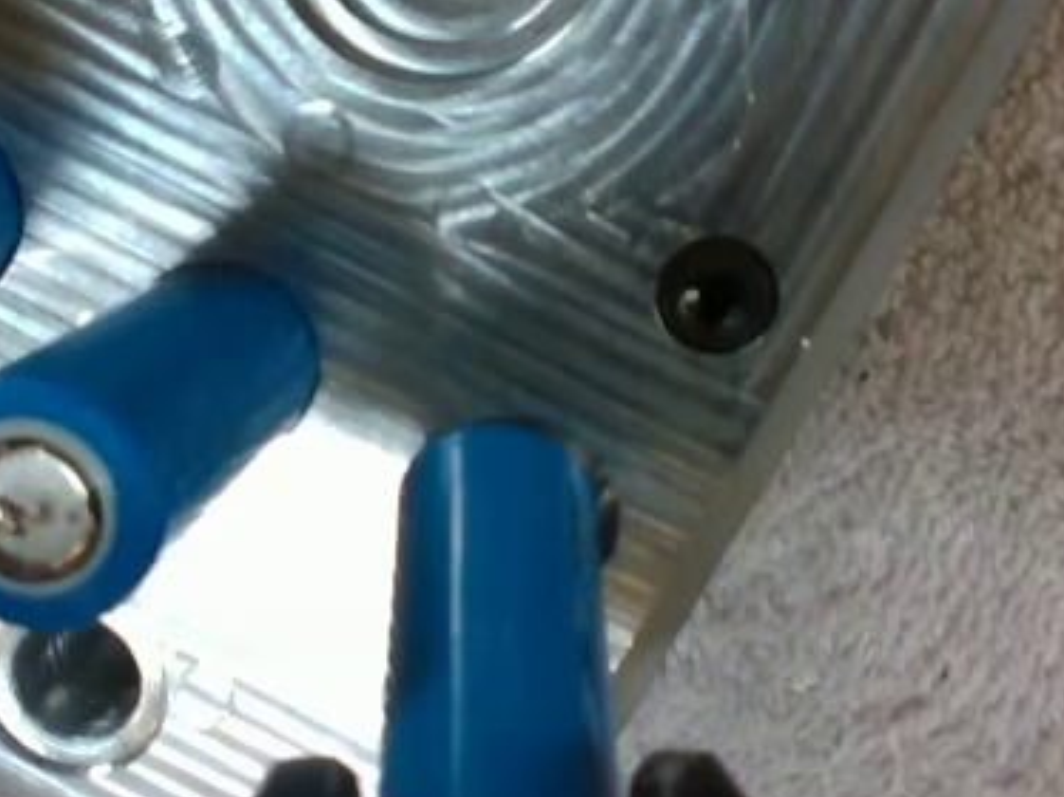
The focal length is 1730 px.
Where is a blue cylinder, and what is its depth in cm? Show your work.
Position in the image: (55, 473)
Opposite edges: (34, 354), (193, 513)
Span in the image = √((193 − 34)² + (513 − 354)²) = 225 px
Real span ≈ 1.6 cm
Depth = focal length × real span ÷ span in the image = 1730 × 1.6 ÷ 225 = 12.3 cm
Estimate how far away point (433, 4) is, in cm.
14.9
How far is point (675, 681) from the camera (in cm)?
22.2
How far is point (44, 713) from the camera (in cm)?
17.3
